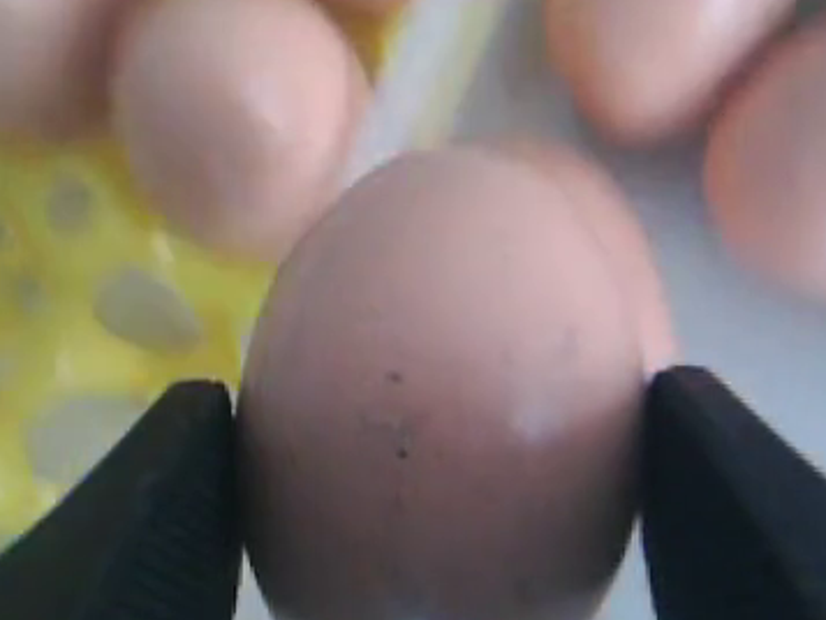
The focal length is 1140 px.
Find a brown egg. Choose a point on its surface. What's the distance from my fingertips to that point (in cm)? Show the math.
Where the fingertips would meet: pixel (437, 463), depth ≈ 12.0 cm
Brown egg: pixel (443, 382), depth ≈ 10.7 cm
Ahead = object depth - fingertip depth = 10.7 - 12.0 = -1.3 cm
Right of the fingertips ≈ 0.0 cm
Down from the fingertips ≈ -1.1 cm
Total distance = √(ahead² + right² + down²) = √((-1.3)² + 0.0² + (-1.1)²) = 1.7 cm
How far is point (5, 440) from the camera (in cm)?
19.9
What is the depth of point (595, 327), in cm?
11.3
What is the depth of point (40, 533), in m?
0.087
